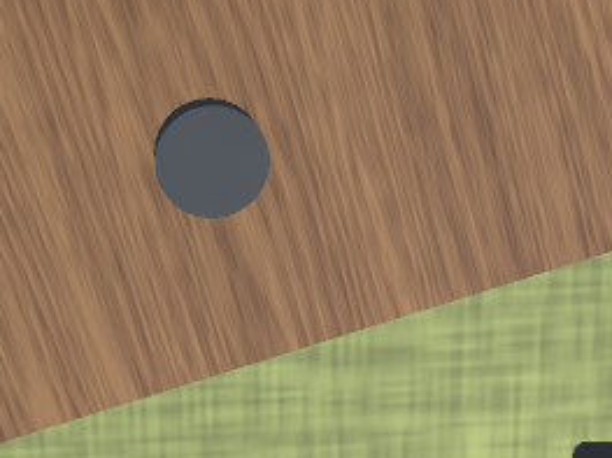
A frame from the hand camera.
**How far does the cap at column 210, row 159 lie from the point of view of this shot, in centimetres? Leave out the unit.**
25

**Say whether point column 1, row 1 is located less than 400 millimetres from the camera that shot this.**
Yes

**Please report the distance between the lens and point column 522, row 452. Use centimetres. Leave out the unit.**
30

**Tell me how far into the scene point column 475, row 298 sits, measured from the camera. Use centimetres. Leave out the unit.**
28

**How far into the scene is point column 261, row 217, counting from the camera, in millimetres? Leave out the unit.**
268

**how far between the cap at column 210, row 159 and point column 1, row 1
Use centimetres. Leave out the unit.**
7

